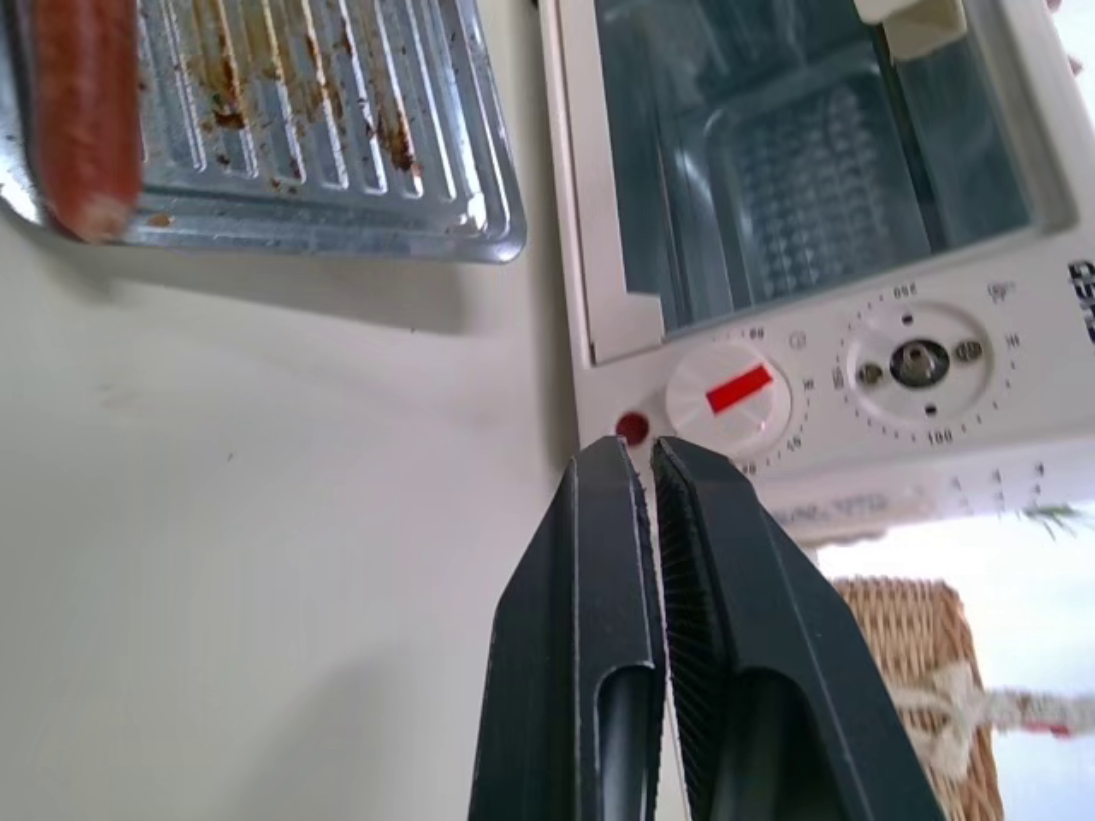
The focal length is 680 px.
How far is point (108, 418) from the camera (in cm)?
13.6
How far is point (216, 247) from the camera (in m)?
0.158
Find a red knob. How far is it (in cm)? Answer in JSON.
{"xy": [739, 390], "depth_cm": 22.1}
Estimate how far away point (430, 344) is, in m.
0.239
